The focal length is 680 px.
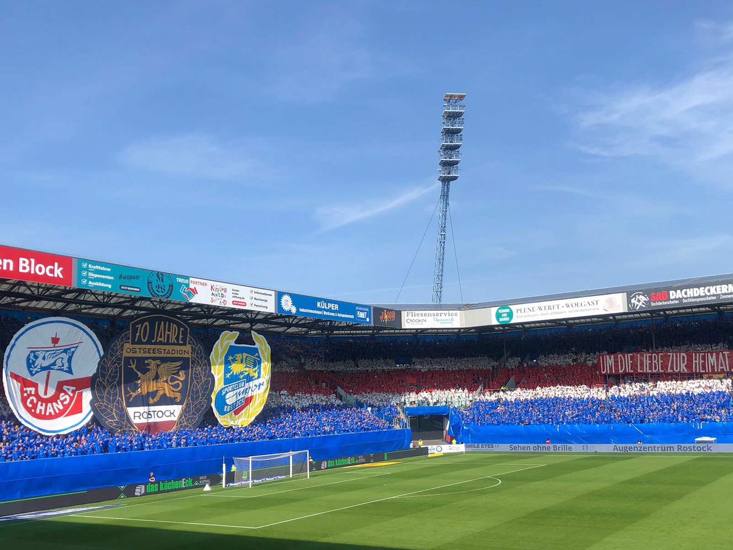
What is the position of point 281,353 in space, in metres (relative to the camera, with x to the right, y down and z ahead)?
(-6.68, 6.14, 53.49)

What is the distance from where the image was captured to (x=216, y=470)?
33943 millimetres

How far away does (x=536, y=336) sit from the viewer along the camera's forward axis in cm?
5931

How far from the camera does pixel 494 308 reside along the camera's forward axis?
52991mm

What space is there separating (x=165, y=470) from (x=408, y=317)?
24.7 meters

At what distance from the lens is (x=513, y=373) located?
56611 millimetres

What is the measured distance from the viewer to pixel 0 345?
35.1 m

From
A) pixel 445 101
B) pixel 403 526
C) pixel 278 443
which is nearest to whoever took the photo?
pixel 403 526

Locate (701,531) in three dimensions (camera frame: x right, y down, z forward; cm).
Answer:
(813, 622, 1609)

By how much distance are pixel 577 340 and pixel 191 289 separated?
34.7 m

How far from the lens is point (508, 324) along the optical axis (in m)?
53.5

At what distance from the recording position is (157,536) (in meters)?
19.1

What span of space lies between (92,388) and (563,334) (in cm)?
3949

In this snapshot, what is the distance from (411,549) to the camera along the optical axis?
15773 mm

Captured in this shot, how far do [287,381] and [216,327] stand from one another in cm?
636

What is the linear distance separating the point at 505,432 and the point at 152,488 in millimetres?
25428

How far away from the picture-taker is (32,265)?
29.4m

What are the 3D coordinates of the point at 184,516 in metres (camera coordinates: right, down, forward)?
(-6.04, 8.04, 22.79)

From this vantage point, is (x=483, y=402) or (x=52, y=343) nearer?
(x=52, y=343)

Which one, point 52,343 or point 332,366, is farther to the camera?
point 332,366

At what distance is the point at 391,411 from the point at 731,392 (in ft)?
77.4

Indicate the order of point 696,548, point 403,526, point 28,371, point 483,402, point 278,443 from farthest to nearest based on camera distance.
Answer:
1. point 483,402
2. point 278,443
3. point 28,371
4. point 403,526
5. point 696,548

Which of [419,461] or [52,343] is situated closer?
[52,343]
